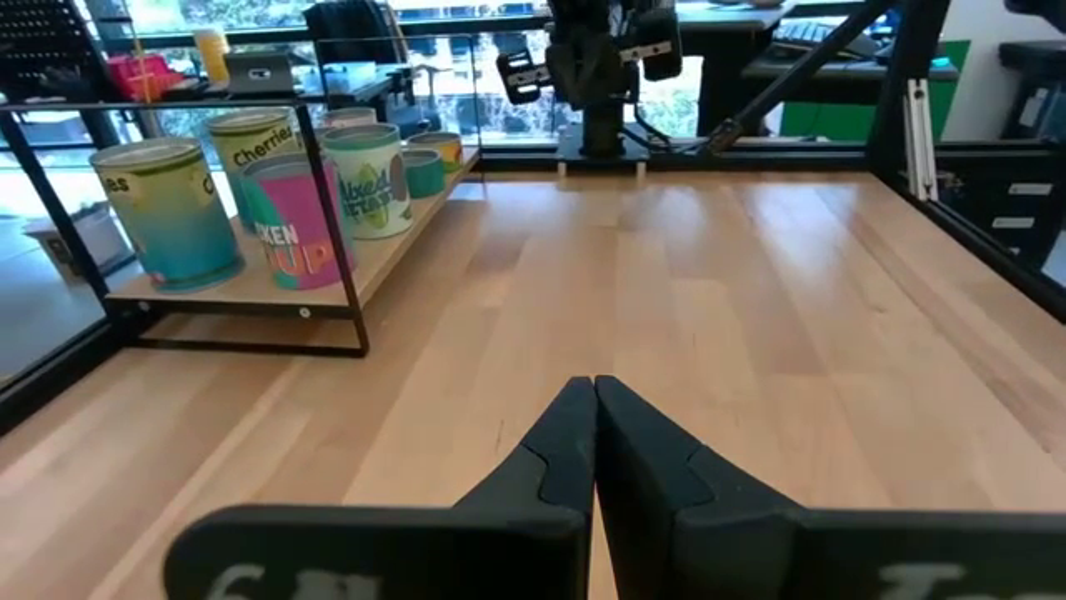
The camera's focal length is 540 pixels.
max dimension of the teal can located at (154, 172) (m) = 0.11
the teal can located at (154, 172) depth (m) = 0.35
